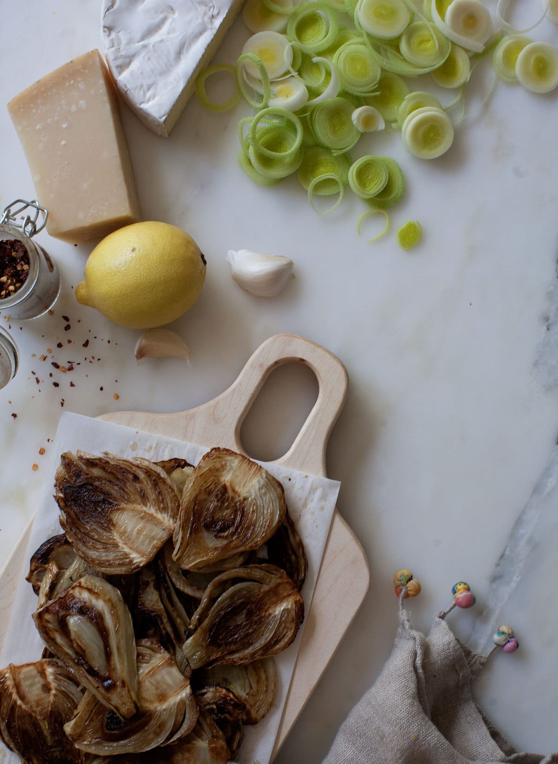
Operator: Could you tell me how long the caramelized fennel wedge located at [94, 641] is in the real world?
Robot: About 84 mm, I think.
Operator: Judging by the image, how wide do you think the oval handle hole in board located at [279, 412] is?
Robot: Around 37 mm, I'd say.
Operator: I'd like the real length of the oval handle hole in board located at [279, 412], please.
Robot: About 74 mm, I think.
Operator: What's the actual width across the caramelized fennel wedge located at [94, 641]?
Robot: I'd put it at 48 mm.
Operator: From the sliced leek ring located at [323, 170], how far is the oval handle hole in board located at [279, 412]?
Robot: The distance is about 171 mm.
